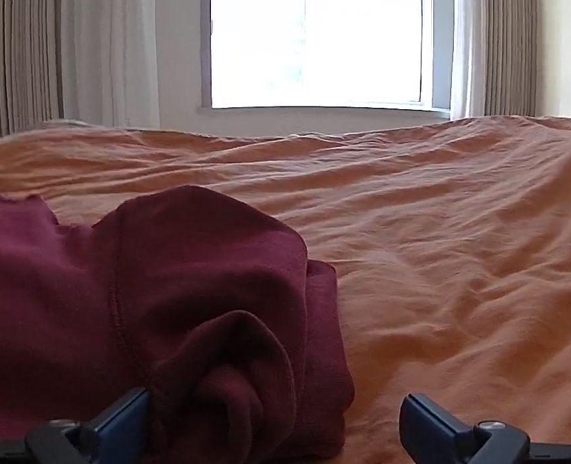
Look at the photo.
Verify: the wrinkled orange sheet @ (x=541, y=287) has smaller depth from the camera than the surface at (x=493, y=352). No
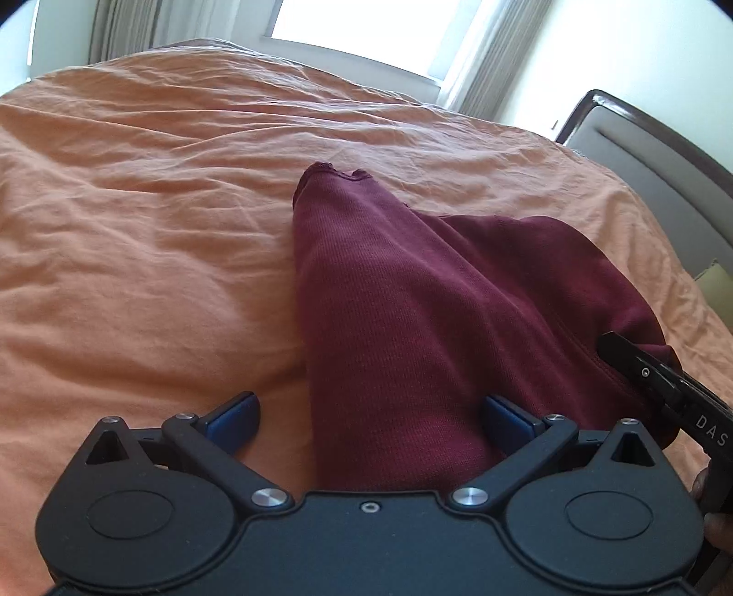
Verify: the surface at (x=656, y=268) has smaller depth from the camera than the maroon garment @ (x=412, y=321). No
